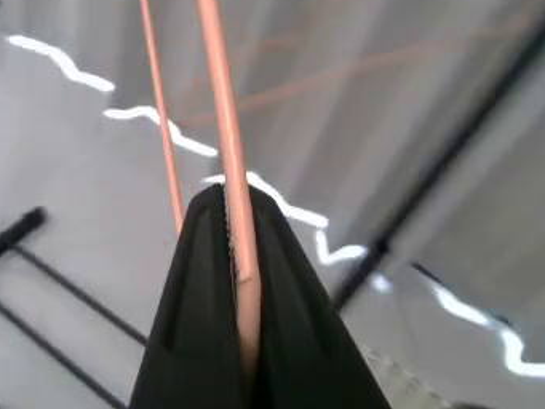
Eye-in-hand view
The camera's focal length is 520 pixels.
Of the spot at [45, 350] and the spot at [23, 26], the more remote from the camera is the spot at [23, 26].
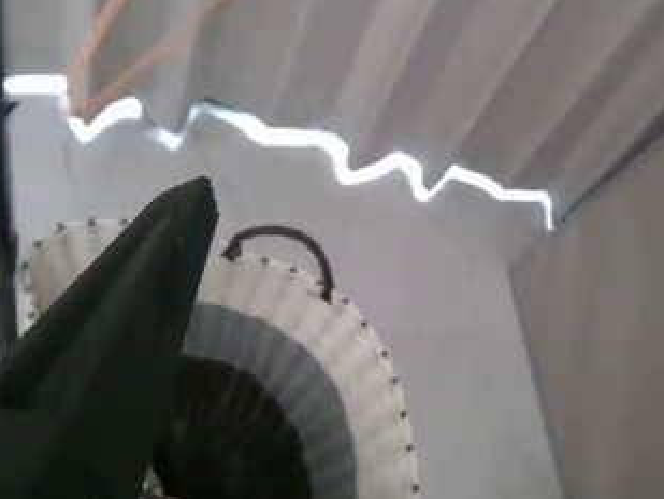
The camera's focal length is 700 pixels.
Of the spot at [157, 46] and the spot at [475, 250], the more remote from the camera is the spot at [475, 250].
